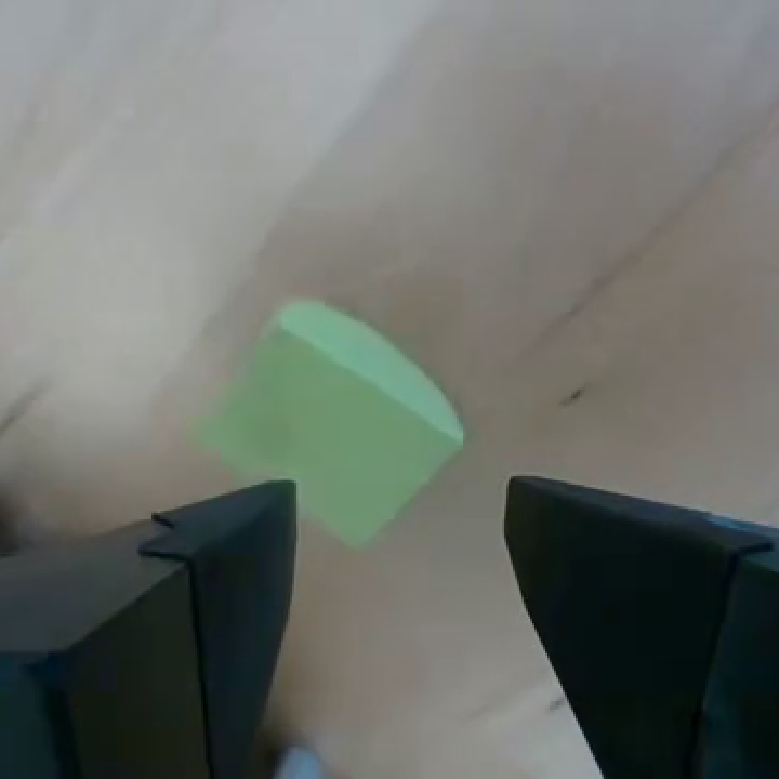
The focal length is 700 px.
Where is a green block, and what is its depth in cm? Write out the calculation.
Pixel: (336, 420)
Edge pixels: (250, 362), (425, 481)
Span in pixels = √((425 − 250)² + (481 − 362)²) = 212 px
Actual span ≈ 3.9 cm
Depth = focal length × actual span / span in pixels = 700 × 3.9 / 212 = 12.9 cm
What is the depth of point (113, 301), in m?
0.133
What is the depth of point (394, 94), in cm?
10.6
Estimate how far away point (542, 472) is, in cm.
12.1
